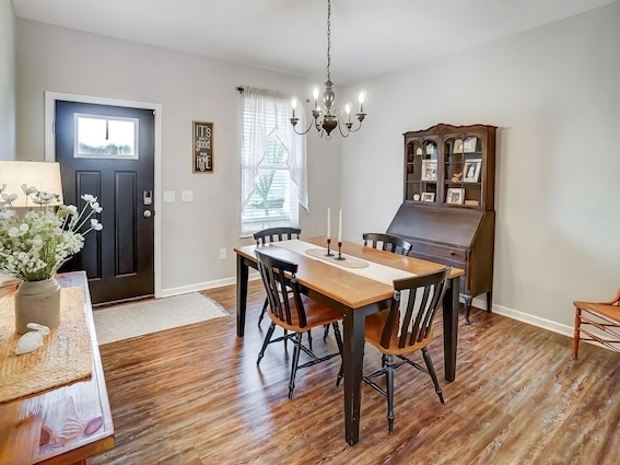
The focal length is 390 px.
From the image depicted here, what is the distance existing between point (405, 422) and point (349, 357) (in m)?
0.57

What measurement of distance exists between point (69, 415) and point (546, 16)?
4116 millimetres

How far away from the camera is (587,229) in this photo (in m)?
3.28

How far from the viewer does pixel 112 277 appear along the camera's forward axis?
12.9ft

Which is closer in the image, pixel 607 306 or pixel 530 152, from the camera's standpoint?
pixel 607 306

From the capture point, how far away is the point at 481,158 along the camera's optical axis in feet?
12.3

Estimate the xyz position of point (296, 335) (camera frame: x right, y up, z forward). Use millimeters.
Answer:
(-88, -665, 2495)

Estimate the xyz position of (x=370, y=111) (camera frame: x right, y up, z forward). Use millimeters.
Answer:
(779, 1586, 5074)

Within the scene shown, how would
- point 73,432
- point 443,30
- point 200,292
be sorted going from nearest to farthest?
point 73,432 < point 443,30 < point 200,292

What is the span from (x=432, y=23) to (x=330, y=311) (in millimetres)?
2618

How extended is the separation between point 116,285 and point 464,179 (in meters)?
3.71

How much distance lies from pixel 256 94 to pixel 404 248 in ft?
9.04

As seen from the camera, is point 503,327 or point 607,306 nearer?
point 607,306

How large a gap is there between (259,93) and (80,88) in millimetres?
1924

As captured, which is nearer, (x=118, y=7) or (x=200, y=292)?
(x=118, y=7)

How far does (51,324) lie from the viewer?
1.49 meters

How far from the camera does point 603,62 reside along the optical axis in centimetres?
313

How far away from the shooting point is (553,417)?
88.6 inches

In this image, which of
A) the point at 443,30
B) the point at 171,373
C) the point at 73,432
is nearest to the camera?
the point at 73,432

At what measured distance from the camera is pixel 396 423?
7.06ft

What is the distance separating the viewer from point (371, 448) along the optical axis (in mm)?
1966

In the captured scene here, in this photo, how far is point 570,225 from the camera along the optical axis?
339 cm

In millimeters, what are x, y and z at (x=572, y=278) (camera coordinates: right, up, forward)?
(2252, -395, 3408)
